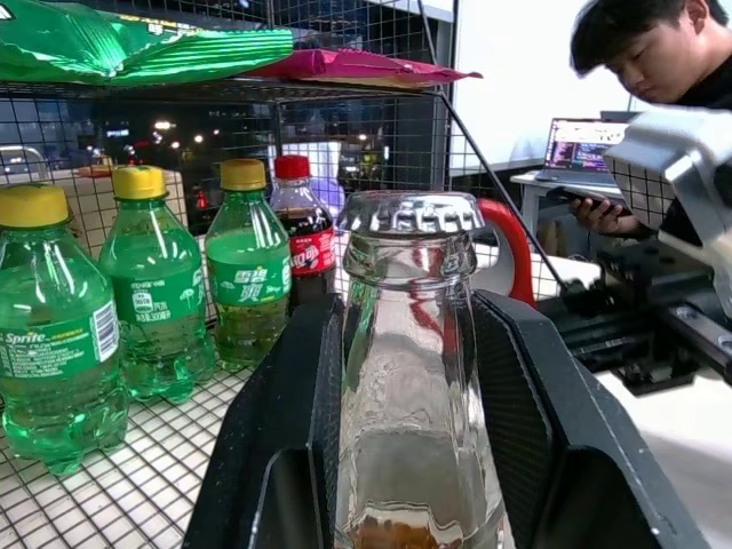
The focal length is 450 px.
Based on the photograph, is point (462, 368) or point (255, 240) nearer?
point (462, 368)

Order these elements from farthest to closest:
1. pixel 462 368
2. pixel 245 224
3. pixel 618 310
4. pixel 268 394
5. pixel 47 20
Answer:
pixel 245 224, pixel 618 310, pixel 47 20, pixel 462 368, pixel 268 394

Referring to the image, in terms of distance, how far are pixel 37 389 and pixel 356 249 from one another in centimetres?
22.5

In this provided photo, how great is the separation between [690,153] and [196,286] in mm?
269

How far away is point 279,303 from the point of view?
340mm

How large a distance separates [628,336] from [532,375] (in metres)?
0.13

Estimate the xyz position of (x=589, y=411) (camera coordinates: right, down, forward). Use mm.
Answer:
(30, 19, 61)

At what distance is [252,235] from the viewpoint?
1.036 feet

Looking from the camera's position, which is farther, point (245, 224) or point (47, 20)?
point (245, 224)

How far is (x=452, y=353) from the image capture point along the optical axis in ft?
0.28

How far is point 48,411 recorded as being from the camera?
0.773 ft

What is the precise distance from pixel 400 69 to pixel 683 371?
20.1 centimetres

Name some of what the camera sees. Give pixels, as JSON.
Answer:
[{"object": "person", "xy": [652, 70]}]

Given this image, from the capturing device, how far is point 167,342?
0.30m

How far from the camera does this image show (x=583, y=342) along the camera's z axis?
17.4cm

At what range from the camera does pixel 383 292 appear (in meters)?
0.09

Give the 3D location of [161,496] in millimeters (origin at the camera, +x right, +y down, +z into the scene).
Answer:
(-110, 121, 241)

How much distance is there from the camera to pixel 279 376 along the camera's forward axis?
0.225ft
